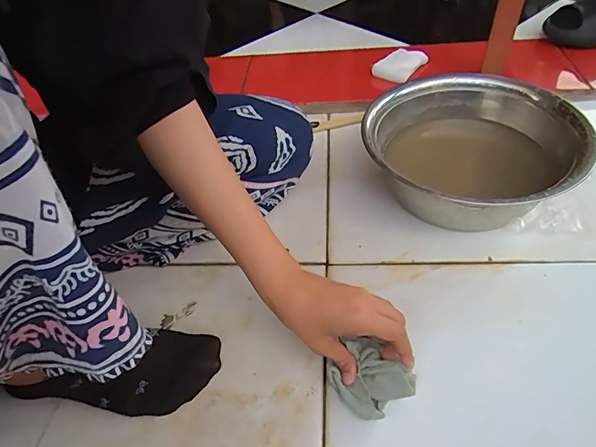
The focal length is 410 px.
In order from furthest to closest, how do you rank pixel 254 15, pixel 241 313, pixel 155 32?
pixel 254 15 > pixel 241 313 > pixel 155 32

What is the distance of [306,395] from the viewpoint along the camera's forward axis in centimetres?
40.0

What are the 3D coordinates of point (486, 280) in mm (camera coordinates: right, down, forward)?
(217, 66, 474)

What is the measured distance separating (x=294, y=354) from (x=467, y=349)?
0.607ft

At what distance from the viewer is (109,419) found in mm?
398

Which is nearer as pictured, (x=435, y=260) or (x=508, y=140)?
(x=435, y=260)

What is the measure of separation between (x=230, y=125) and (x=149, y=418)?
1.041 ft

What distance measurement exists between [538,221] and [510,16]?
0.32 meters

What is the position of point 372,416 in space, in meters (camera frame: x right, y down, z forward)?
(0.067, 0.176, 0.374)

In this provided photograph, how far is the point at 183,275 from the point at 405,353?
0.911ft

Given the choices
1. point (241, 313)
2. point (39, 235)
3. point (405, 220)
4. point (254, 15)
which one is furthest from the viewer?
point (254, 15)

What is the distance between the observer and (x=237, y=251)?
0.37 meters

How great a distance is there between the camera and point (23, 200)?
5.59 inches

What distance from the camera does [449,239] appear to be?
0.52 m

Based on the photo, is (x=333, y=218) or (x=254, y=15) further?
(x=254, y=15)

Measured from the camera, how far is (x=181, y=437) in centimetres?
38.0

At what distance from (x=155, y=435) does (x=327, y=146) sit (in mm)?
467

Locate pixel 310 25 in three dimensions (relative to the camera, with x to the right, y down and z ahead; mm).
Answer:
(30, -494, 1022)

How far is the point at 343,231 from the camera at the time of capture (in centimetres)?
53.9

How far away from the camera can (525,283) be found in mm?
469

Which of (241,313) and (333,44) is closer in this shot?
(241,313)

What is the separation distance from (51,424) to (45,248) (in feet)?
1.11

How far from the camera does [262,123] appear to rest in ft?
1.61
